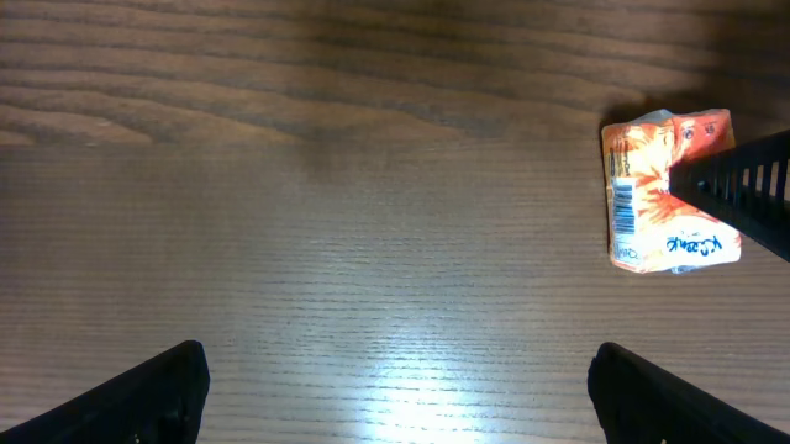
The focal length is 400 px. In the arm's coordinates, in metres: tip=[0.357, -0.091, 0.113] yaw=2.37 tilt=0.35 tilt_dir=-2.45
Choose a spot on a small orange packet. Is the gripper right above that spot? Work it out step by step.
Small orange packet: at (668, 236)
Spot straight below the gripper: (388, 261)
Offset right in the image ≈ 0.135 m
Offset up in the image ≈ 0.018 m
Image right, in the arm's axes = (cos(yaw), sin(yaw)) = (cos(2.37), sin(2.37)) = (-0.717, 0.697)
Image up, in the arm's axes = (-sin(yaw), cos(yaw)) = (-0.697, -0.717)
Move = offset right · image right + offset up · image up = 0.135 · (-0.717, 0.697) + 0.018 · (-0.697, -0.717) = (-0.109, 0.081) m
Goal = tip + move = (0.357, -0.091) + (-0.109, 0.081) = (0.248, -0.010) m
Length of the move = √((-0.109)² + 0.081²) = 0.136 m
Lined up (within 0.02 m)? 0.136 ≥ 0.02, so no
